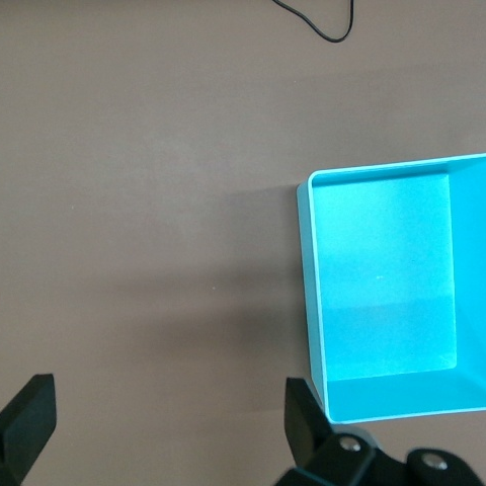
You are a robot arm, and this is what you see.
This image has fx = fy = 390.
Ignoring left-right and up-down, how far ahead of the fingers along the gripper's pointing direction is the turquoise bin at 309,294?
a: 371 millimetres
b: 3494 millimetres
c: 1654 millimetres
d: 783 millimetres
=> a: 371 millimetres
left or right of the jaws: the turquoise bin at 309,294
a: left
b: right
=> b: right
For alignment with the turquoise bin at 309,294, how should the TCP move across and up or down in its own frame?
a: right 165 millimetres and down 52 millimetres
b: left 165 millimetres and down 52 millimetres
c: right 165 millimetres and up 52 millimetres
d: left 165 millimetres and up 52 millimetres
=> a: right 165 millimetres and down 52 millimetres
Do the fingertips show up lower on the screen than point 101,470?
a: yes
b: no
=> b: no
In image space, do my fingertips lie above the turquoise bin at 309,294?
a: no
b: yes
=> a: no
